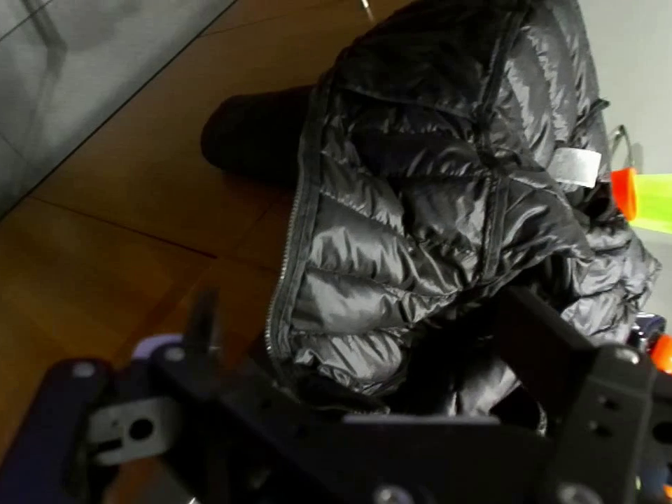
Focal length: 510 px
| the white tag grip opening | 4.6 centimetres |
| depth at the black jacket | 33.5 centimetres |
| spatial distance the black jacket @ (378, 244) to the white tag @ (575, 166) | 27.4 centimetres |
